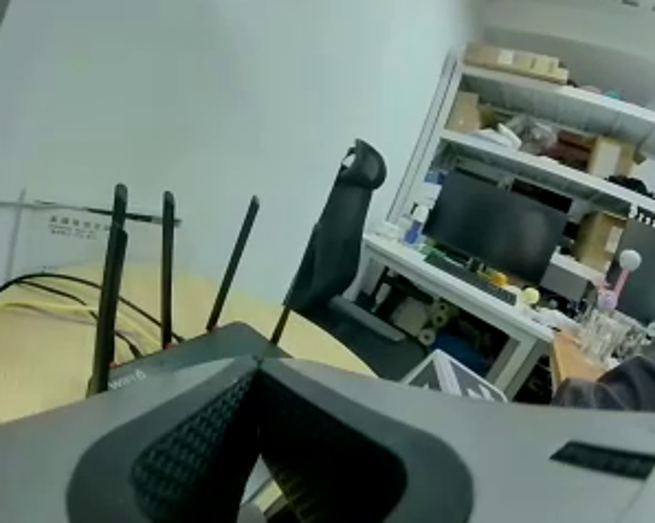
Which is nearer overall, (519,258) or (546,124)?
(519,258)

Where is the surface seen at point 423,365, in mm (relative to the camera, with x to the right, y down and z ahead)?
(64, 70, 225)

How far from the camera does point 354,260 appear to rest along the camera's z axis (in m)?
1.517

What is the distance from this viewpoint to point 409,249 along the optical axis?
1.788 m

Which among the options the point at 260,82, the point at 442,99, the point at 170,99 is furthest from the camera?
the point at 442,99

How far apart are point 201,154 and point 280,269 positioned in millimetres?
497

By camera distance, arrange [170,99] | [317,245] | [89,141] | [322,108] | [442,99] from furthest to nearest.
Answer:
[442,99], [317,245], [322,108], [170,99], [89,141]

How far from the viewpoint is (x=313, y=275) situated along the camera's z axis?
1170 millimetres

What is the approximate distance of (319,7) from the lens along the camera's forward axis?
2.085ft

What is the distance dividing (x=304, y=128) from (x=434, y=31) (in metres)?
1.413

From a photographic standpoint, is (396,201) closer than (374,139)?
No

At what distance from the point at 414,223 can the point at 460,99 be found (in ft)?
2.813

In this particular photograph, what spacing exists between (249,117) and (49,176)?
41.5cm

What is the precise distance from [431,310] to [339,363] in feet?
5.864

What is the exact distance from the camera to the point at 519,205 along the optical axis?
62.43 inches

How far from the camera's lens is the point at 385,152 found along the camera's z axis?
172.4cm

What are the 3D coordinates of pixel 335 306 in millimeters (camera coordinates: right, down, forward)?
(25, 142, 1063)

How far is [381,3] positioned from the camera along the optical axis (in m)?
0.794

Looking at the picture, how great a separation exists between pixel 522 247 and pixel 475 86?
3.700 feet

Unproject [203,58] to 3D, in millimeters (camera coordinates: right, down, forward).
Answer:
(-216, -363, 491)

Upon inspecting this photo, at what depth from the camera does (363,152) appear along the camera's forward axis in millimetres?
1237

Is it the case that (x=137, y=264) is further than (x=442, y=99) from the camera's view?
No

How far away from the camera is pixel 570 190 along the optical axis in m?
1.949
